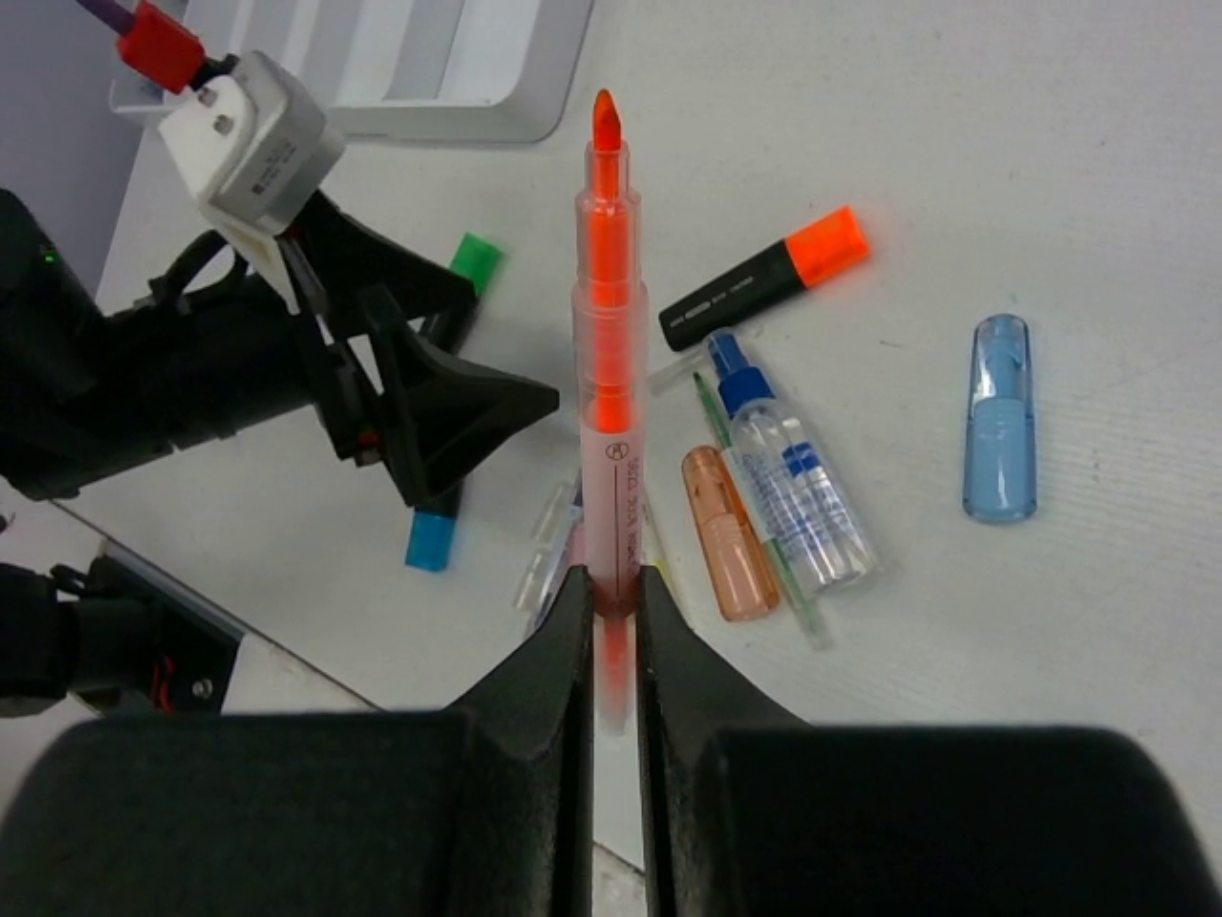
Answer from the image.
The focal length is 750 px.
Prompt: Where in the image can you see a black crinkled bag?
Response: not in this picture

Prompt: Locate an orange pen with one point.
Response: x=608, y=344

